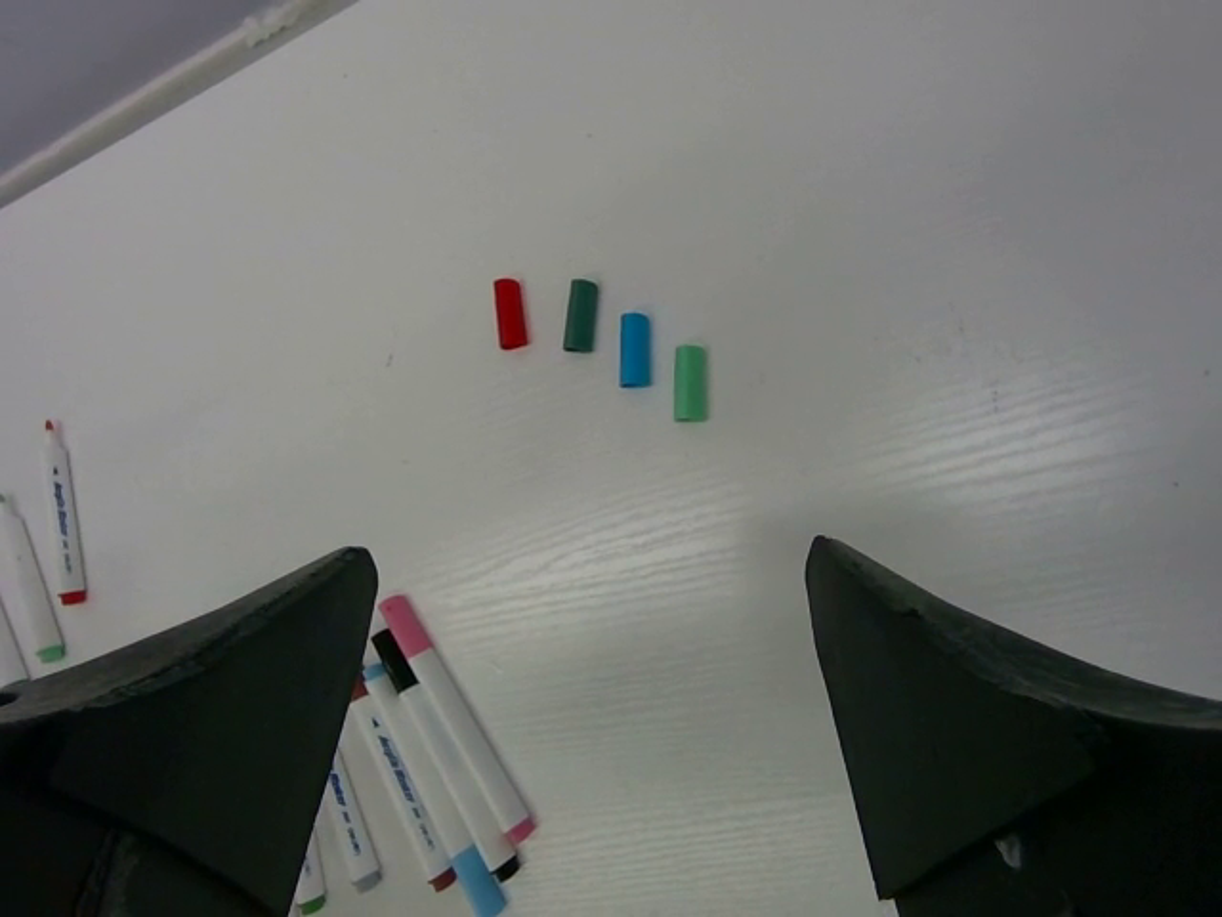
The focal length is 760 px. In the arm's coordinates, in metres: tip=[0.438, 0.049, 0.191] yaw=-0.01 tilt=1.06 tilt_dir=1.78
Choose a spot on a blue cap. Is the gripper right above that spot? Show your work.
Blue cap: at (634, 323)
Spot straight below the gripper: (752, 566)
Offset right in the picture ~ -0.043 m
Offset up in the picture ~ 0.101 m
Picture right, in the arm's axes = (cos(yaw), sin(yaw)) = (cos(-0.01), sin(-0.01)) = (1.000, -0.010)
Picture up, in the arm's axes = (-sin(yaw), cos(yaw)) = (0.010, 1.000)
Move = offset right * picture right + offset up * picture up = -0.043 * (1.000, -0.010) + 0.101 * (0.010, 1.000) = (-0.042, 0.101) m
New position = tip + move = (0.438, 0.049) + (-0.042, 0.101) = (0.396, 0.150) m
Distance to move = sqrt((-0.042)**2 + 0.101**2) = 0.109 m
Lined up (within 0.02 m)? 0.109 >= 0.02, so no
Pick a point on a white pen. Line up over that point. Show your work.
White pen: at (69, 562)
Spot straight below the gripper: (752, 566)
Offset right in the picture ~ -0.393 m
Offset up in the picture ~ 0.006 m
Picture right, in the arm's axes = (cos(yaw), sin(yaw)) = (cos(-0.01), sin(-0.01)) = (1.000, -0.010)
Picture up, in the arm's axes = (-sin(yaw), cos(yaw)) = (0.010, 1.000)
Move = offset right * picture right + offset up * picture up = -0.393 * (1.000, -0.010) + 0.006 * (0.010, 1.000) = (-0.393, 0.010) m
New position = tip + move = (0.438, 0.049) + (-0.393, 0.010) = (0.045, 0.059) m
Distance to move = sqrt((-0.393)**2 + 0.010**2) = 0.393 m
Lined up before moving (within 0.02 m)? 0.393 >= 0.02, so no
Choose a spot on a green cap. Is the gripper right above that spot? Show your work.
Green cap: at (690, 358)
Spot straight below the gripper: (752, 566)
Offset right in the picture ~ -0.021 m
Offset up in the picture ~ 0.085 m
Picture right, in the arm's axes = (cos(yaw), sin(yaw)) = (cos(-0.01), sin(-0.01)) = (1.000, -0.010)
Picture up, in the arm's axes = (-sin(yaw), cos(yaw)) = (0.010, 1.000)
Move = offset right * picture right + offset up * picture up = -0.021 * (1.000, -0.010) + 0.085 * (0.010, 1.000) = (-0.020, 0.085) m
New position = tip + move = (0.438, 0.049) + (-0.020, 0.085) = (0.418, 0.134) m
Distance to move = sqrt((-0.020)**2 + 0.085**2) = 0.087 m
Lined up (within 0.02 m)? 0.087 >= 0.02, so no
